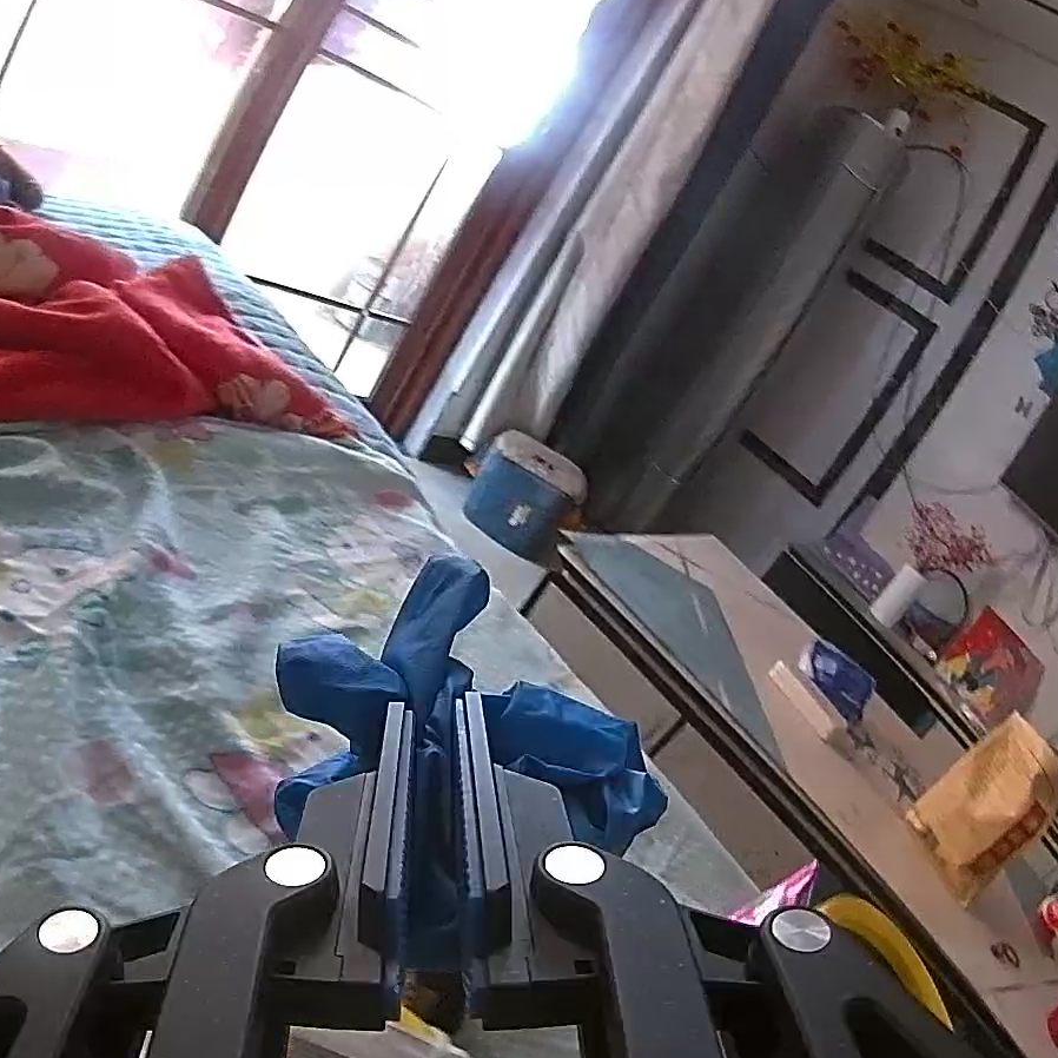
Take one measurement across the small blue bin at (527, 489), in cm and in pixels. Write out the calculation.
Actual size ≈ 26.6 cm
Edge pixels: (480, 469), (562, 519)
Size in pixels = √((562 − 480)² + (519 − 469)²) = 96 px
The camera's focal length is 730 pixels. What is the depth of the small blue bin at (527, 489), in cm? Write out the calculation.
Depth = focal length × actual size ÷ size in pixels = 730 × 26.6 ÷ 96 = 202.3 cm
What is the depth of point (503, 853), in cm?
8.2
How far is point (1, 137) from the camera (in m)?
1.119
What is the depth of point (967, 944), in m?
0.694
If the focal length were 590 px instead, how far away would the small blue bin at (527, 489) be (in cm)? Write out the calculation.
Depth = focal length × actual size ÷ size in pixels = 590 × 26.6 ÷ 96 = 163.5 cm
